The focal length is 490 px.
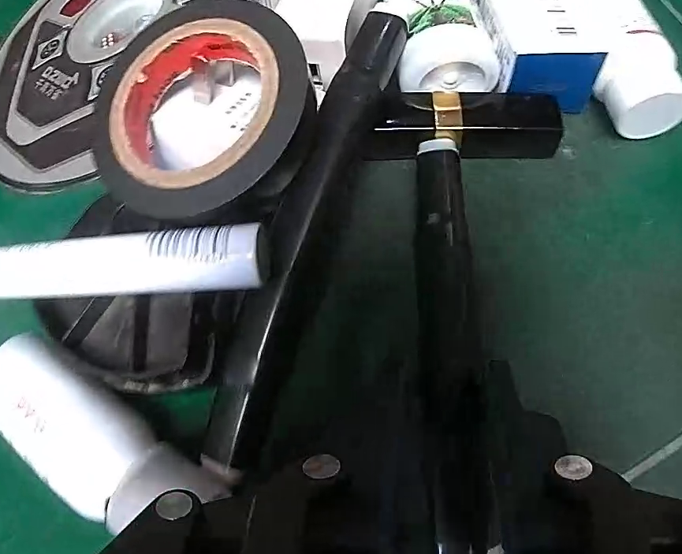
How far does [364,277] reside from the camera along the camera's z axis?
145 mm

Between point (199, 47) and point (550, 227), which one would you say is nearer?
point (199, 47)

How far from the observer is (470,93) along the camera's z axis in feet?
0.47

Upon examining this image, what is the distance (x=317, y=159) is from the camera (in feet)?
0.41

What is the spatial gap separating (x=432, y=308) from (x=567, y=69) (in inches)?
3.53

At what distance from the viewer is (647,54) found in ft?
0.41

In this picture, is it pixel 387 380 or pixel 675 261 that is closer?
pixel 387 380

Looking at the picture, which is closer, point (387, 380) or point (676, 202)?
point (387, 380)

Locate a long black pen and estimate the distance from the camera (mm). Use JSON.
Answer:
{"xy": [441, 256], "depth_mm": 125}

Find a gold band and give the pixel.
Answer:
(446, 119)

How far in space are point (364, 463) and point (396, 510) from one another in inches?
0.48

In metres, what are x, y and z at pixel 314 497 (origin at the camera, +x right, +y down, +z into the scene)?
(-0.006, 0.036, 0.074)

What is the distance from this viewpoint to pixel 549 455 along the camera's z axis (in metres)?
0.08

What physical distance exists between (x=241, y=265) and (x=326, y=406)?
0.05 m

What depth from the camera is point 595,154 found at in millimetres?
151

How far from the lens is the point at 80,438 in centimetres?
10.7

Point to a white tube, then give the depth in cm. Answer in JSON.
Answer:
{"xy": [79, 264], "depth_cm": 11.2}

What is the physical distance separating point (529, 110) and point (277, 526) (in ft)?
0.45

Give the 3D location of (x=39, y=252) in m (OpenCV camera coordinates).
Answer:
(-0.084, -0.005, 0.115)

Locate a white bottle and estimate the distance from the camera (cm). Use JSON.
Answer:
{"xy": [63, 429], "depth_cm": 10.7}

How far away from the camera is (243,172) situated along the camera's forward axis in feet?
0.35
